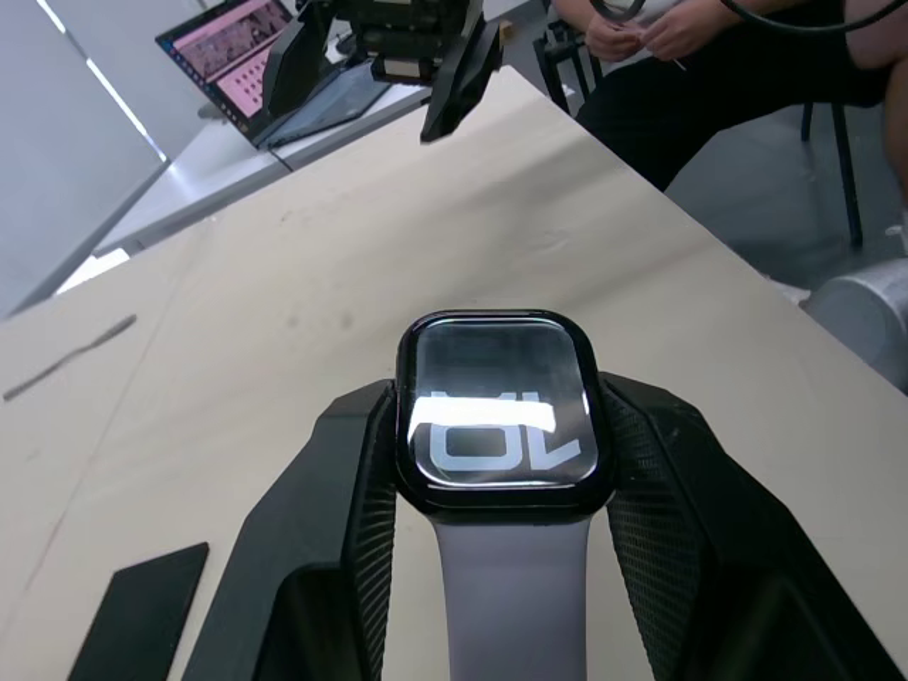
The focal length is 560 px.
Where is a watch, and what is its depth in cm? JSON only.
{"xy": [502, 453], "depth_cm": 8.3}
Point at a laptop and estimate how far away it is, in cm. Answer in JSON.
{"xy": [222, 46], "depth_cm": 110.3}
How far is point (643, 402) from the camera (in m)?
0.083
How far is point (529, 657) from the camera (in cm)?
7.9
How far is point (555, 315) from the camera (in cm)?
10.4
